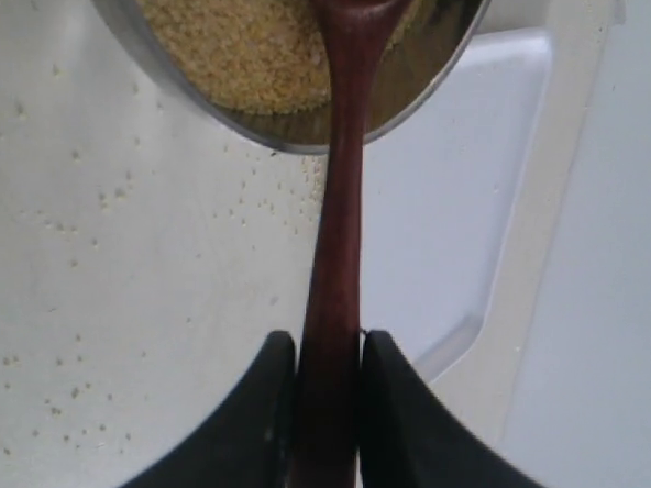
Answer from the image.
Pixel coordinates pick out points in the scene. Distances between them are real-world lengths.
| point (619, 362) / point (458, 255) distance | 10.3 in |
| camera-to-point (458, 255) distance | 15.6 in |
| point (603, 184) distance from viewpoint | 19.2 in |
